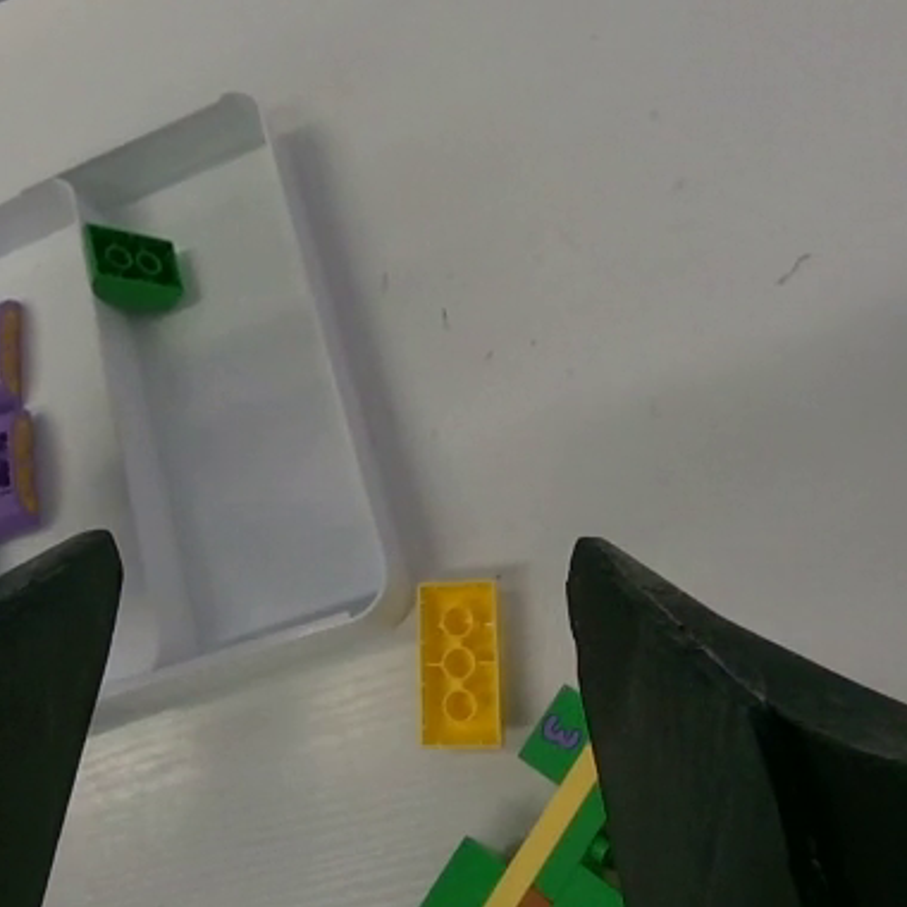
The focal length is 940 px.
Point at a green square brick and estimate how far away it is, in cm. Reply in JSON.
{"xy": [132, 268], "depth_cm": 45.9}
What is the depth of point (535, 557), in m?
0.391
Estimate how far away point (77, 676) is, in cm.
13.1
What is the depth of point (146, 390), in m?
0.466
